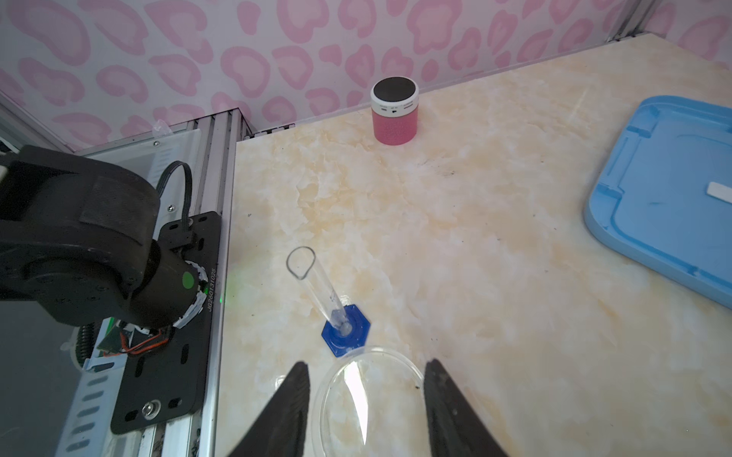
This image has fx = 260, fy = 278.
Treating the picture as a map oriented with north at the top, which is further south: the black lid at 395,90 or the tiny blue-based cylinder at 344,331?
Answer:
The tiny blue-based cylinder
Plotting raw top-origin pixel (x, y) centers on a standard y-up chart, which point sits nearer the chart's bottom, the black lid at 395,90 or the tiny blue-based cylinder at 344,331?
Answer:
The black lid
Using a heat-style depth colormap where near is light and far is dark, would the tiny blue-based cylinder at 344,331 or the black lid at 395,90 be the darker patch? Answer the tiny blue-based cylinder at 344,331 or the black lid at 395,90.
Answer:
The black lid
